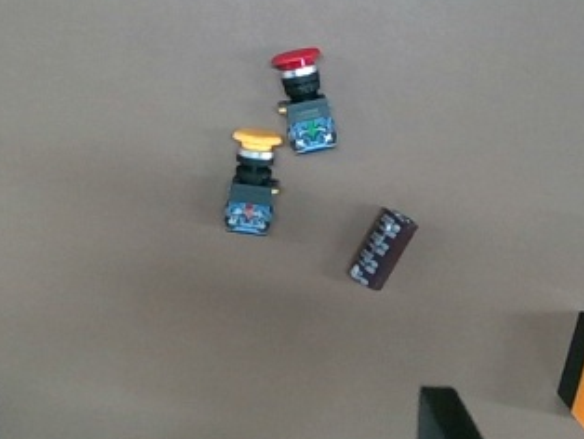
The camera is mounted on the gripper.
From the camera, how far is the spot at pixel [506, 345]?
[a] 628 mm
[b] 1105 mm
a
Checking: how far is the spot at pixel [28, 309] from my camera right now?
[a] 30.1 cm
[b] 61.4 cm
b
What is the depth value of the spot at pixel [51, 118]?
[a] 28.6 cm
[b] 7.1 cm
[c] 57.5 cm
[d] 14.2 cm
c
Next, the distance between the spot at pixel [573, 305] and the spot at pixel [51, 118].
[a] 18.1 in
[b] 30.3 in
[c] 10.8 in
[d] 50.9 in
a
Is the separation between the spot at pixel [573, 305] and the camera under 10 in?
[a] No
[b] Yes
a
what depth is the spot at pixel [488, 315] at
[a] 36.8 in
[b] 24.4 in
b
